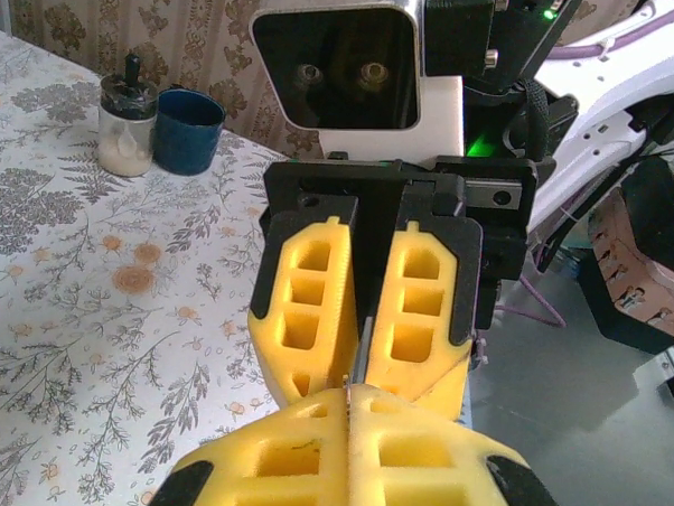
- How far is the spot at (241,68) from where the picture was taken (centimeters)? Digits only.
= 70.9
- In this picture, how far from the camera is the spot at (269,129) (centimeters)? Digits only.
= 77.0
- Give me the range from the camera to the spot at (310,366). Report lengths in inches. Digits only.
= 4.5
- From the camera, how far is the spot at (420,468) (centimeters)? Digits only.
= 6.1
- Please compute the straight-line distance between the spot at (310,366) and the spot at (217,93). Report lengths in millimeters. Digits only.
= 726
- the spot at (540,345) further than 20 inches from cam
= Yep
